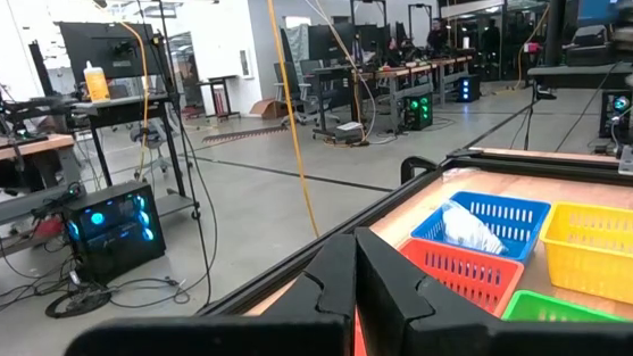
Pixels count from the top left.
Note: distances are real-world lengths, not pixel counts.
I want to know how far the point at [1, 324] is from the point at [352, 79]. The distance is about 4.06 metres.
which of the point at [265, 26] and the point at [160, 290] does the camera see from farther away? The point at [265, 26] is further.
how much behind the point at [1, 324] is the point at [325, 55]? Roughly 2.55 metres.
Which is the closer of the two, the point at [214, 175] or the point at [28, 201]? Going with the point at [28, 201].
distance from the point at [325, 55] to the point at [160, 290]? It comes to 3.37 metres.
